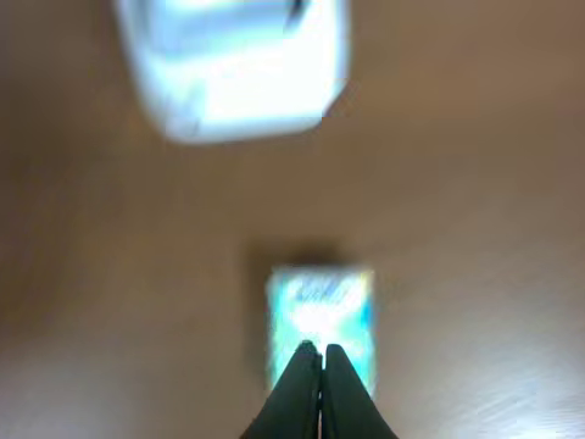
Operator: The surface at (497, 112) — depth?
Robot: 23.6 centimetres
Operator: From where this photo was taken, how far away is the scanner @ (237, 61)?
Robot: 17.6 centimetres
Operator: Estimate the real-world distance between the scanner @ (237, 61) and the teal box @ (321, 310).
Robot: 12.7 centimetres
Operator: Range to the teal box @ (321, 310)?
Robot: 20.5 centimetres
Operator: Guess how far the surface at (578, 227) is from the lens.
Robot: 23.4 centimetres
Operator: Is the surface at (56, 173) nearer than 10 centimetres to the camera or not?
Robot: Nope
